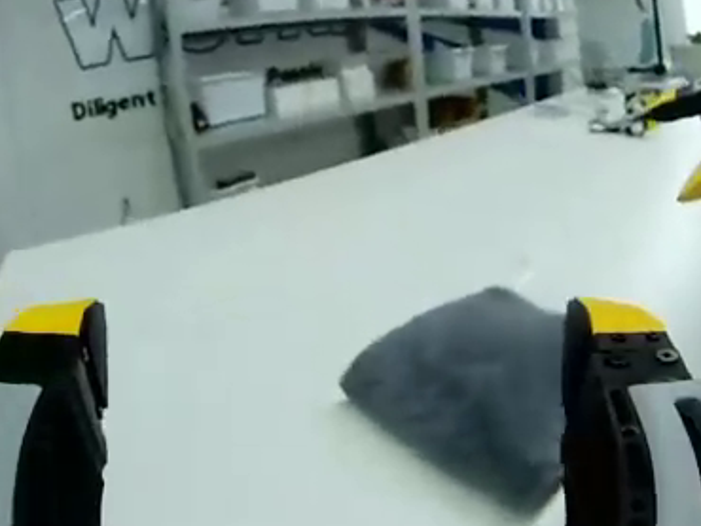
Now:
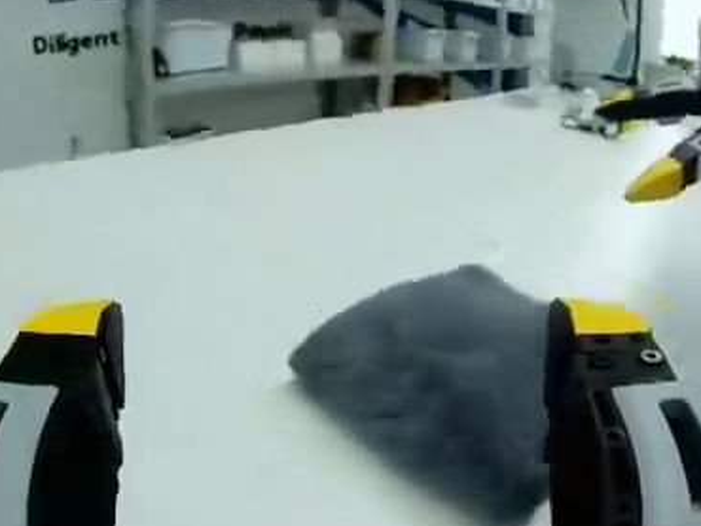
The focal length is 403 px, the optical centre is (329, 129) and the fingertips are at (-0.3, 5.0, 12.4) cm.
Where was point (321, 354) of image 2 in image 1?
[365, 374]
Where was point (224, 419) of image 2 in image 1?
[286, 435]
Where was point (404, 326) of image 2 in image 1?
[436, 344]
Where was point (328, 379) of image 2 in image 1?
[376, 394]
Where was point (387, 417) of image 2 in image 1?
[421, 423]
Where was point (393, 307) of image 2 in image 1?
[426, 329]
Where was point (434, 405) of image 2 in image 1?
[462, 409]
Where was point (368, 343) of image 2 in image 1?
[404, 361]
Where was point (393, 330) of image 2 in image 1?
[425, 348]
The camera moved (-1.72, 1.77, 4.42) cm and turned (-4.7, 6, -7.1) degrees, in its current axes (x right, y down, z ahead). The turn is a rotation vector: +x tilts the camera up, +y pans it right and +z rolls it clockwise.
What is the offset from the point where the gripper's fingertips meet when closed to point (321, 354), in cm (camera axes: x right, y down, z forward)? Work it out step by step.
Match in image 1: (365, 374)
Lens distortion: too large to triangulate
Estimated depth ≈ 23.1 cm
Right of the camera ≈ -0.5 cm
Down from the camera ≈ 14.6 cm
From the fingertips = (right, down, depth) - fingertips = (-0.5, 14.6, 23.1) - (-0.3, 5.0, 12.4) = (-0.2, 9.6, 10.7) cm
Is that point where the fingertips would close? no
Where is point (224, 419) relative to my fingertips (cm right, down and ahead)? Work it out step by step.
Match in image 1: (286, 435)
Lens distortion: too large to triangulate
Estimated depth ≈ 21.0 cm
Right of the camera ≈ -6.9 cm
Down from the camera ≈ 19.3 cm
From the fingertips = (right, down, depth) - fingertips = (-6.9, 19.3, 21.0) - (-0.3, 5.0, 12.4) = (-6.6, 14.3, 8.6) cm
Is that point where the fingertips would close? no
